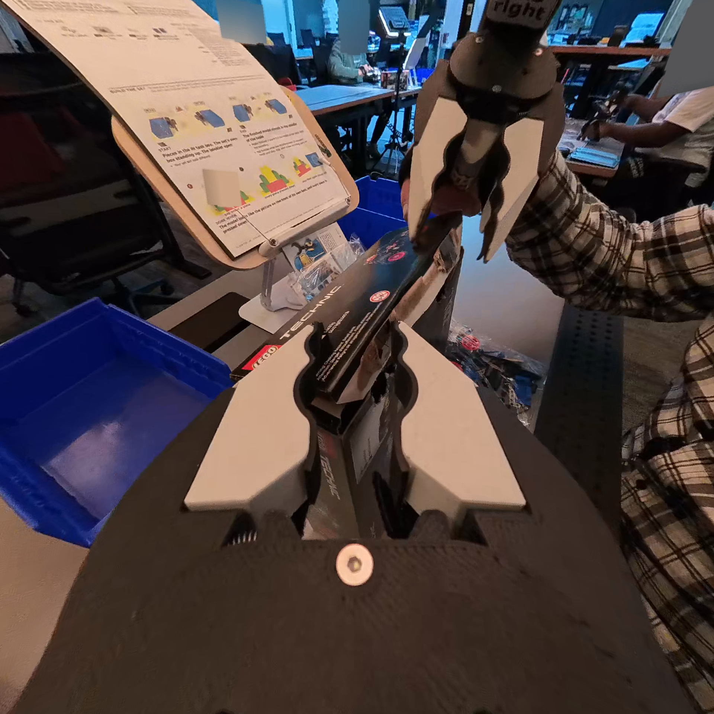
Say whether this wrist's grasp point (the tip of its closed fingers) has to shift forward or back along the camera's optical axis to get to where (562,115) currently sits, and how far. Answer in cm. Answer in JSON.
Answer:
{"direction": "forward", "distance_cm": 4.9}

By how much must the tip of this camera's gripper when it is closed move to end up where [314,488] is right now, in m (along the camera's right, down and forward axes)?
(-0.011, 0.049, -0.075)

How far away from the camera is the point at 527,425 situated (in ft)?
1.408

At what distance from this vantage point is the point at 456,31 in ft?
13.481

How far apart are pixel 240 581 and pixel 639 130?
2.276m

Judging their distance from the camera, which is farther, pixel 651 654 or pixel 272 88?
pixel 272 88

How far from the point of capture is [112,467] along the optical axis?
0.382 meters

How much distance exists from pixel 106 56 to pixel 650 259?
717 millimetres

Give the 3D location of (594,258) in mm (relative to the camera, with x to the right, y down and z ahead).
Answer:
(285, -119, 360)

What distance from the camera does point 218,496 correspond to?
63mm

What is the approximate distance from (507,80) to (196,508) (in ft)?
0.958

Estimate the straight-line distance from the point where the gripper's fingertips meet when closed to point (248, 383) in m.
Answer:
0.070

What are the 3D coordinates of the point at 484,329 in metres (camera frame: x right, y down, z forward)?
(0.243, -0.053, 0.570)

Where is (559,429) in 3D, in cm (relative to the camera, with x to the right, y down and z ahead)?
(27.5, 9.9, 40.6)

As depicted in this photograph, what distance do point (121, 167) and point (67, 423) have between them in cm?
112.6

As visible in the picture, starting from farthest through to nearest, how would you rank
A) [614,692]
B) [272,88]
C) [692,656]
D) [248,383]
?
[272,88] → [692,656] → [248,383] → [614,692]

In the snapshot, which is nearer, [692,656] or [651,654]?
[651,654]

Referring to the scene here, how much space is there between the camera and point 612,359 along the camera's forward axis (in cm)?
49.4

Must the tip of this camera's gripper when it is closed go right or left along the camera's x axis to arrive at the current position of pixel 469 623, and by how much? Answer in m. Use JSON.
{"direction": "right", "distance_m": 0.016}

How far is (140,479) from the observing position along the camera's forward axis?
0.220ft

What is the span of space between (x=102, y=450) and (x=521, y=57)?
1.934 ft

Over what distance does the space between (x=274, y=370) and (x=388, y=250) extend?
0.469 feet

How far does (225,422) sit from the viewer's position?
0.081 meters

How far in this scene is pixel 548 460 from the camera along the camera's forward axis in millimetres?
71

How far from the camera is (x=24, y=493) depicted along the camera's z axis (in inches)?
11.18

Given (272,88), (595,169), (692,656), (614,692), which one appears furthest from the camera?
(595,169)
